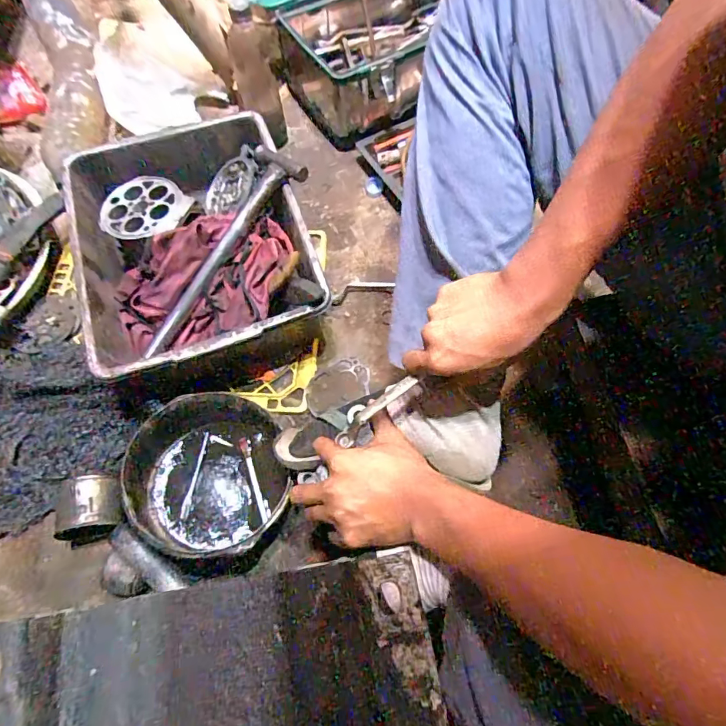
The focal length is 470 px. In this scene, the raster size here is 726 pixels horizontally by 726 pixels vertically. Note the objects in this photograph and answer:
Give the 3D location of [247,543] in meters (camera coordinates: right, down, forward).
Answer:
(-0.127, 0.199, 0.513)

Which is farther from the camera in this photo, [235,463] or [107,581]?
[235,463]

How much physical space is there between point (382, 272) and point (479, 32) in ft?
1.257

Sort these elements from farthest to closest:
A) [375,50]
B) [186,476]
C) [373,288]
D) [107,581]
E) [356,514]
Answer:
[375,50] > [373,288] > [186,476] > [107,581] > [356,514]

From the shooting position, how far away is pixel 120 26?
0.858 metres

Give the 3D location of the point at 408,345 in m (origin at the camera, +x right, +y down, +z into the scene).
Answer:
(0.050, -0.019, 0.517)

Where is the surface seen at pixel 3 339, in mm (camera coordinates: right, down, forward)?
(-522, -35, 678)

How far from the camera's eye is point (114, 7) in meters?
1.044

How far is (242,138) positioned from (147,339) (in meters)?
0.355

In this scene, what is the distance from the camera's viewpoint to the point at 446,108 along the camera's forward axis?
0.444 metres

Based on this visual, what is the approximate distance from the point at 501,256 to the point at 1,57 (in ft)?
3.260

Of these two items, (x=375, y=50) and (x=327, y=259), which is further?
(x=375, y=50)

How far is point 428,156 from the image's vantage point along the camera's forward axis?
0.472m

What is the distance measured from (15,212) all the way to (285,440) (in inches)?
22.39

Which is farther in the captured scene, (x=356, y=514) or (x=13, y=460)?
(x=13, y=460)

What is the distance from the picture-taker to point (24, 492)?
611mm

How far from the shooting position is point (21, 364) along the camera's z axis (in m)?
0.659

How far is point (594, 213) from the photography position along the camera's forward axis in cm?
32.7

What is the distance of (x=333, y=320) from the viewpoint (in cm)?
72.6

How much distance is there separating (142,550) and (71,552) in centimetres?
13.2

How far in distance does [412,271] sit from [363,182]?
1.290ft

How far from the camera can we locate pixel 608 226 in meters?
0.329

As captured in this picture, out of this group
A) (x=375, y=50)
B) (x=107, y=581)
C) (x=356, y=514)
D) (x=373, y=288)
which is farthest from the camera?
(x=375, y=50)
